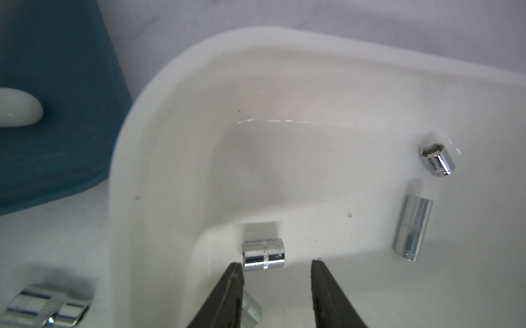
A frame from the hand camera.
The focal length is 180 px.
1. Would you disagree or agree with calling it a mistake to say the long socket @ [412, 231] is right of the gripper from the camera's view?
disagree
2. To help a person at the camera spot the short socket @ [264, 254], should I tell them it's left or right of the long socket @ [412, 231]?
left
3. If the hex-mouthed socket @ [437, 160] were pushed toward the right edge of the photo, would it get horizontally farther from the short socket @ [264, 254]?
yes
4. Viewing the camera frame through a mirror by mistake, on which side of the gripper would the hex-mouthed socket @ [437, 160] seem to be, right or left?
left
